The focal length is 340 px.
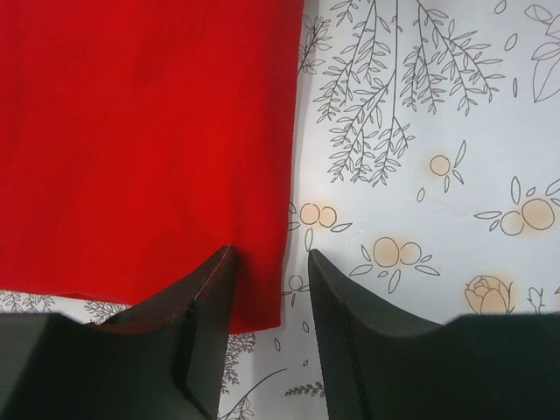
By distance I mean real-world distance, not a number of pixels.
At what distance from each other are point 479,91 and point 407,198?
5.3cm

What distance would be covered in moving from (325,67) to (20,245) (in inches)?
6.85

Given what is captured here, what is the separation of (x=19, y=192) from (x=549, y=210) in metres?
0.242

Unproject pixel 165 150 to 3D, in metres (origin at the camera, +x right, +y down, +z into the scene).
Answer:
(-0.050, -0.029, 0.158)

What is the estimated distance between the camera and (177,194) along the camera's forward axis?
0.518 ft

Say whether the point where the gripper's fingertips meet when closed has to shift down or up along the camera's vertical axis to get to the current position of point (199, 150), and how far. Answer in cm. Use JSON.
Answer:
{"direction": "up", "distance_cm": 4.7}

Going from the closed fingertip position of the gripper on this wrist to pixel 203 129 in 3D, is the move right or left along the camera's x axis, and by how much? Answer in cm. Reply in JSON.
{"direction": "left", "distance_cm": 3.0}

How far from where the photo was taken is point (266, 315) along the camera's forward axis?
15.5cm

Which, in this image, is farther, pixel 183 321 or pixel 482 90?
pixel 482 90

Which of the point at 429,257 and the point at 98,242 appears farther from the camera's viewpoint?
the point at 98,242

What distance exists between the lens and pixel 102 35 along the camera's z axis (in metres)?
0.162

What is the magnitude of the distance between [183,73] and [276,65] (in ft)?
0.142

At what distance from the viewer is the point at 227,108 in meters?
0.153

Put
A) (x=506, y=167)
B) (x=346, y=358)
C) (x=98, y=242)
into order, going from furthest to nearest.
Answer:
(x=98, y=242) → (x=506, y=167) → (x=346, y=358)

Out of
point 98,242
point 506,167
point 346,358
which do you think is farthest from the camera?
point 98,242

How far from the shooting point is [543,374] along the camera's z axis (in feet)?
0.097

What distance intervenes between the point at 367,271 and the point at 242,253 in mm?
55

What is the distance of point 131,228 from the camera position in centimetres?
16.3

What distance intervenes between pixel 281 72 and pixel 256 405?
0.496ft

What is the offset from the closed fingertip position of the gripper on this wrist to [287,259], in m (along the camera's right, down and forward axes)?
(0.008, 0.003, 0.006)

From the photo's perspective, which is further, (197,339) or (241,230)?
(241,230)

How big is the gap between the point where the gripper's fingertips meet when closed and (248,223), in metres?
0.017

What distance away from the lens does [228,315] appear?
0.421ft

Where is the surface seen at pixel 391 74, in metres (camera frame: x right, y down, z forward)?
(0.051, -0.060, 0.148)

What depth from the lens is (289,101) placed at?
0.503 feet

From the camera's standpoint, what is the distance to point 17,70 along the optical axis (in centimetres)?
17.2

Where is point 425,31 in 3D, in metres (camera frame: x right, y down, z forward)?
(0.066, -0.078, 0.146)
